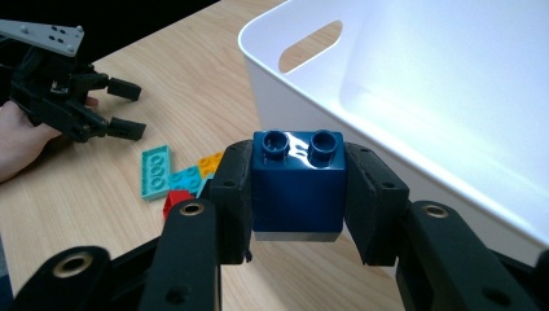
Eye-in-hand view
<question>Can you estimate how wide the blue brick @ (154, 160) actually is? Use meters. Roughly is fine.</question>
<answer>Approx. 0.03 m</answer>
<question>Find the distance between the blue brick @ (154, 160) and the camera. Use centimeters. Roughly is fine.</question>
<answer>Approx. 32 cm</answer>
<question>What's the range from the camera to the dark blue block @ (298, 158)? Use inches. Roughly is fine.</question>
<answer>Approx. 4 in</answer>
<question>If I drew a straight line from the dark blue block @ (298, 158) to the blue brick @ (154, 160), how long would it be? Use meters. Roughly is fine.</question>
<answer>Approx. 0.27 m</answer>
